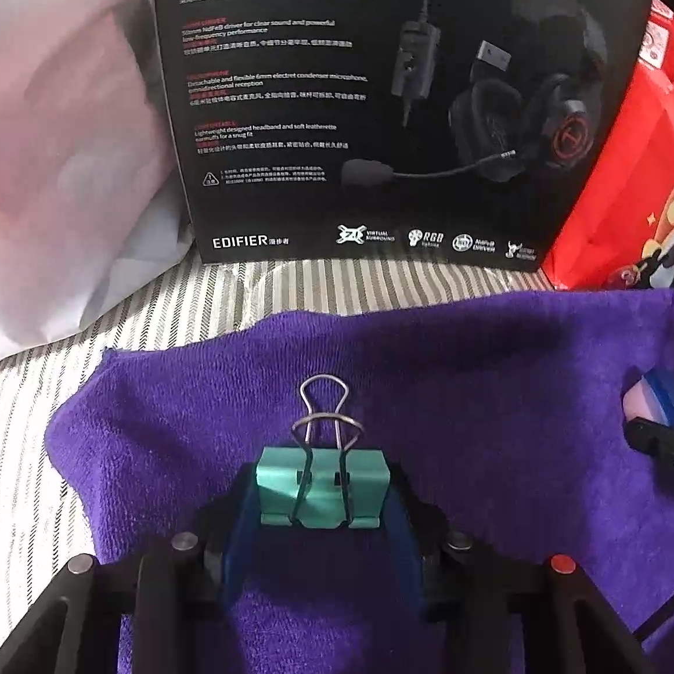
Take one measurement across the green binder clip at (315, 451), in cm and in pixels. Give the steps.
Physical size ≈ 3.7 cm
Edge pixels: (263, 451), (379, 451)
Size in the image = 379 - 263 = 116 px
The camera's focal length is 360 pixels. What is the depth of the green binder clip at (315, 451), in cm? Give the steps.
Depth = focal length × physical size / size in the image = 360 × 3.7 / 116 = 11.5 cm
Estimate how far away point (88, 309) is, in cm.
14.1
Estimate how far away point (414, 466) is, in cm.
12.9
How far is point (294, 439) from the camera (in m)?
0.12
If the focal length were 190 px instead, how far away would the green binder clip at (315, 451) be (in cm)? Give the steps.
Depth = focal length × physical size / size in the image = 190 × 3.7 / 116 = 6.1 cm
